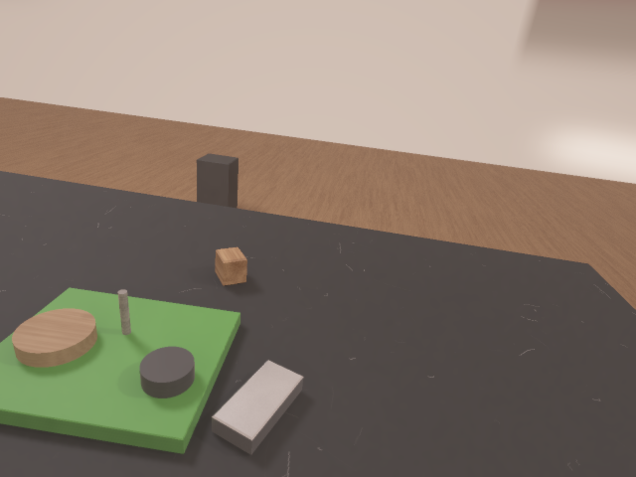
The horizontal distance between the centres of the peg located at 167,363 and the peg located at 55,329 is 7.8 cm.
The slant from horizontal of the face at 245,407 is 0°.
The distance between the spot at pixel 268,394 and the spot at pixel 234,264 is 13.7 cm.
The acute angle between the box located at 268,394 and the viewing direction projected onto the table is 24°.
